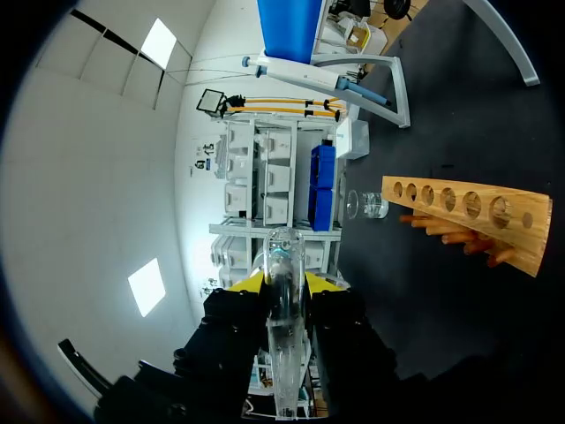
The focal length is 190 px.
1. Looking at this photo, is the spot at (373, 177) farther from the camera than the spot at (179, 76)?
No
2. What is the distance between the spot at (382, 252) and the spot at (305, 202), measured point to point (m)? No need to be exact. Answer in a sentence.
It's about 2.0 m.
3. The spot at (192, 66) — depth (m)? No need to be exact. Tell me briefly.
Around 2.1 m.
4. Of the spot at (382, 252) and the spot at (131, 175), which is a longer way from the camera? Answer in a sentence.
I think the spot at (131, 175).
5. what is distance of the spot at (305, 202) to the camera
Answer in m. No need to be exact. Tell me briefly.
2.4 m from the camera.
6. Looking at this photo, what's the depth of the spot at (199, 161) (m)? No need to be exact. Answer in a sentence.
The spot at (199, 161) sits about 2.3 m away.
